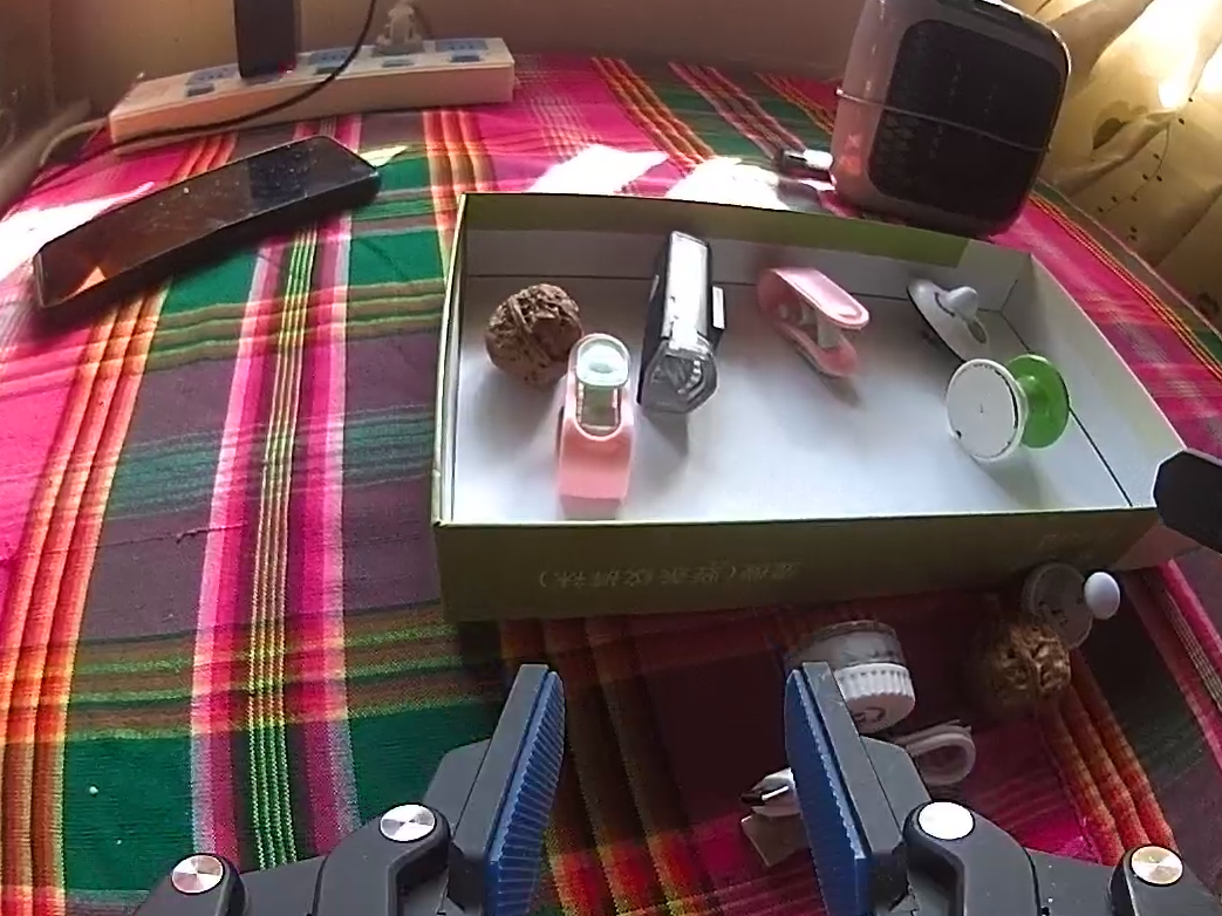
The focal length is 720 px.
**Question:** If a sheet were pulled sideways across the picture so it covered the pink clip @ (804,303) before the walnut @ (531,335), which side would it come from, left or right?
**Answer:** right

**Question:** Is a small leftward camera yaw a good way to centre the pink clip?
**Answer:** no

